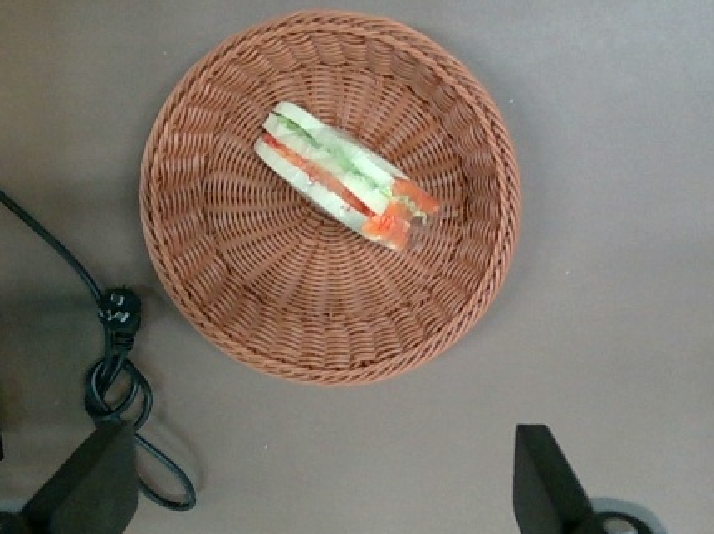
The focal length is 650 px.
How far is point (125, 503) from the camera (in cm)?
14.3
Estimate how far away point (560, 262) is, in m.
0.559
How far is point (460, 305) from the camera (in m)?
0.516
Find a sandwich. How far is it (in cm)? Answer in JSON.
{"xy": [346, 174], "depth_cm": 43.3}
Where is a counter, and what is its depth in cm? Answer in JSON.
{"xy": [640, 19], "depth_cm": 51.1}
